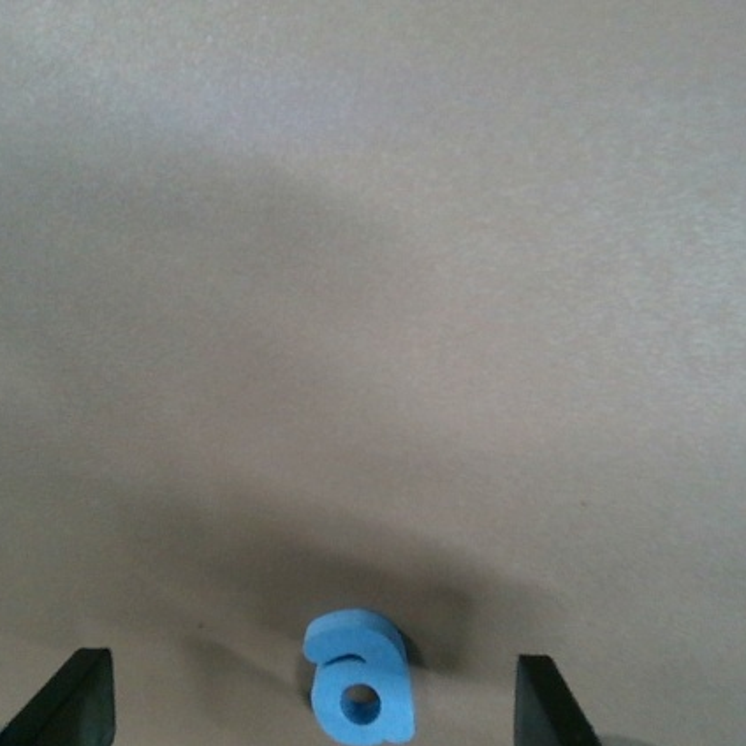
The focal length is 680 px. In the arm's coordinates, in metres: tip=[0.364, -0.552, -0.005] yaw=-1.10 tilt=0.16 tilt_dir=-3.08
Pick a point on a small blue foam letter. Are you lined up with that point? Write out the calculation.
Small blue foam letter: at (363, 687)
Spot straight below the gripper: (316, 687)
Gap right in the picture: about 0.012 m
Gap up in the picture: about -0.001 m
Picture right, in the arm's axes = (cos(yaw), sin(yaw)) = (cos(-1.10), sin(-1.10)) = (0.454, -0.891)
Picture up, in the arm's axes = (-sin(yaw), cos(yaw)) = (0.891, 0.454)
Move = gap right * picture right + gap up * picture up = 0.012 * (0.454, -0.891) + (-0.001) * (0.891, 0.454) = (0.005, -0.011) m
Target = tip + move = (0.364, -0.552) + (0.005, -0.011) = (0.369, -0.563) m
Distance to move = sqrt(0.005^2 + (-0.011)^2) = 0.012 m
Lined up (within 0.02 m)? 0.012 < 0.02, so yes
